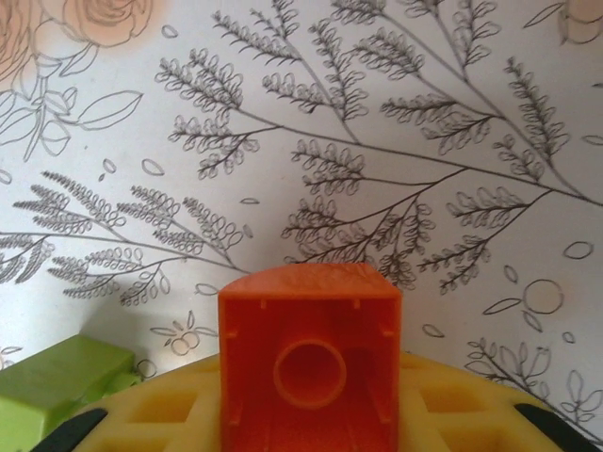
Give me the depth of the surface at (400,375). Round it. -> 7 cm
Please estimate how far the surface at (68,323) lies from the orange block at (310,362). Round it. -> 8 cm
Estimate how far from the lens the orange block at (310,362) is. Round it. -> 7 cm
Along the viewing direction, how far away is the surface at (120,262)? Round it. -> 10 cm
